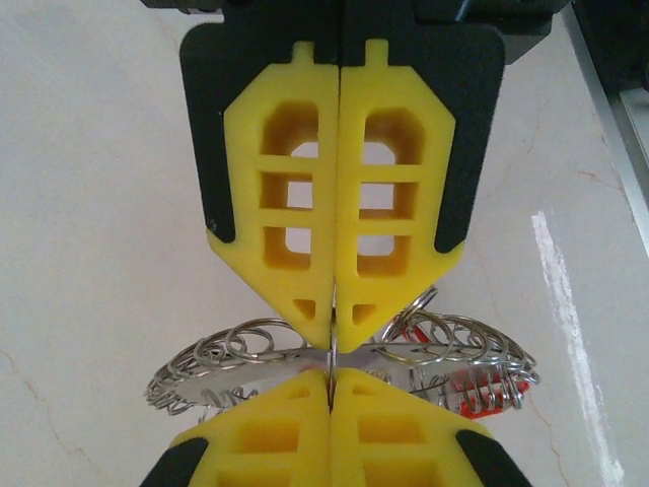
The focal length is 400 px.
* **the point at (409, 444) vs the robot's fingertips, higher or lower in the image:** Lower.
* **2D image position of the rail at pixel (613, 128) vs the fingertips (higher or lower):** Higher.
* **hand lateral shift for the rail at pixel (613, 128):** 18.1 centimetres to the right.
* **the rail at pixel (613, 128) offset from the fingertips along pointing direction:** 19.2 centimetres.
